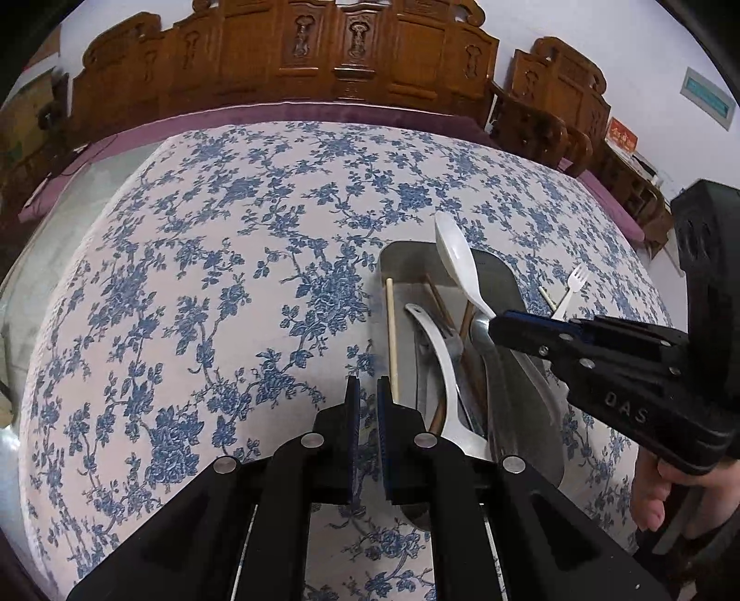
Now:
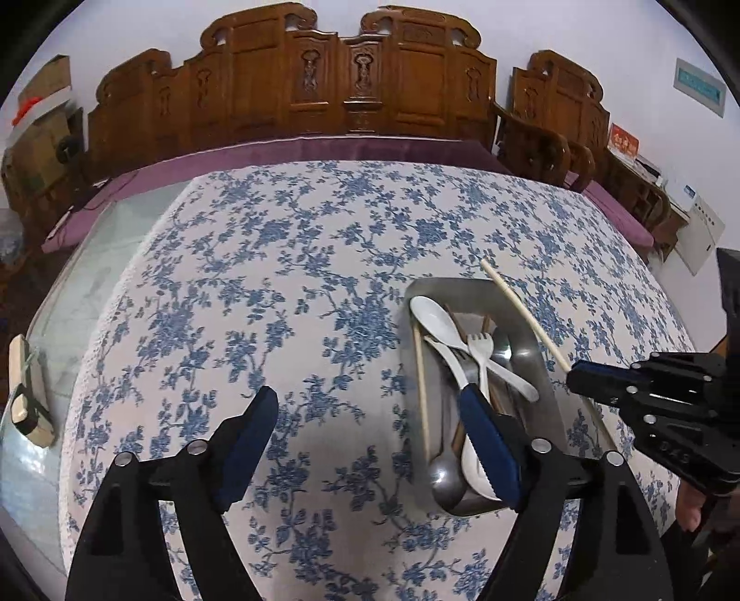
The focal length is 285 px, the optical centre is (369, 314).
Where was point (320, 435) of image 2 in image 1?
[272, 420]
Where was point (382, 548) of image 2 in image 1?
[342, 555]
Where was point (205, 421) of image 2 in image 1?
[149, 399]
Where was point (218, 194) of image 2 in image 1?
[190, 153]
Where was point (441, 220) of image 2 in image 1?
[426, 186]
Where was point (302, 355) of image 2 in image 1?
[257, 325]
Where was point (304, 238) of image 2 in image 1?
[273, 196]
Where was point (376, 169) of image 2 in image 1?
[361, 132]
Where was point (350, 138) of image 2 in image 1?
[338, 105]
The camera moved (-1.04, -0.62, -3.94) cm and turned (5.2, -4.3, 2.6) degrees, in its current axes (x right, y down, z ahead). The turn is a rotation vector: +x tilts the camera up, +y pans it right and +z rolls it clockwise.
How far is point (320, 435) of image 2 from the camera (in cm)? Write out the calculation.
Match in image 1: (272, 420)
Lens distortion: too large to triangulate
Depth by eye ~ 22.3 cm
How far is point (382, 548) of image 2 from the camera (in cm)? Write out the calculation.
Match in image 1: (342, 555)
Lens distortion: too large to triangulate
Depth by eye ~ 16.6 cm
